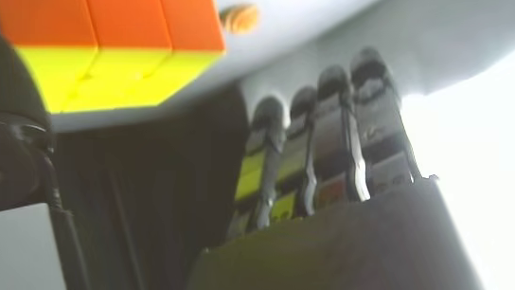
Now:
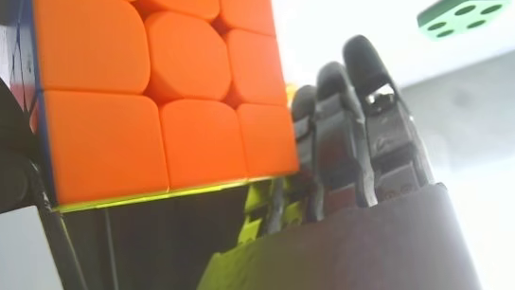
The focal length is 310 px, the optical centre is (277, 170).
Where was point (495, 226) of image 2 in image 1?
[460, 130]
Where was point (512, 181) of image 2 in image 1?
[473, 84]
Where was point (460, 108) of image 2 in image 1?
[421, 18]
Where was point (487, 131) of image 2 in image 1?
[447, 37]
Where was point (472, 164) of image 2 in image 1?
[436, 73]
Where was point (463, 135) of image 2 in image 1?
[425, 46]
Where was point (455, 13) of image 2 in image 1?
out of view
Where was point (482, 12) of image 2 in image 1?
out of view
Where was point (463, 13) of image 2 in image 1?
out of view
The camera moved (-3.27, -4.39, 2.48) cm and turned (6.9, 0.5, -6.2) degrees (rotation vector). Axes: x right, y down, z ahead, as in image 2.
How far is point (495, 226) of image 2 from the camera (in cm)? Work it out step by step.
Same point in image 1: (460, 130)
Lens distortion: small
With the camera's turn undone = (460, 130) rotated by (-6.9, -0.5, 6.2) degrees = (457, 187)
Parallax in y = 187 − 226 = -39 px
Pixels from centre = 187 − 170 = 17 px
Depth = (focal length × move down − pixels from centre × move ahead) ÷ parallax = (310 × (-4.39) − 17 × 2.48) ÷ (-39) = (-1360.9 − 42.16) ÷ (-39) = -1403.06 ÷ (-39) = 36.0 cm
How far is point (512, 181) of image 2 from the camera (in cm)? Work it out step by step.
Same point in image 1: (473, 84)
Lens distortion: small
With the camera's turn undone = (473, 84) rotated by (-6.9, -0.5, 6.2) degrees = (471, 144)
Parallax in x = 471 − 512 = -41 px
Pixels from centre = 471 − 277 = 194 px
Depth = (focal length × move right − pixels from centre × move ahead) ÷ parallax = (310 × (-3.27) − 194 × 2.48) ÷ (-41) = (-1013.7 − 481.12) ÷ (-41) = -1494.82 ÷ (-41) = 36.5 cm
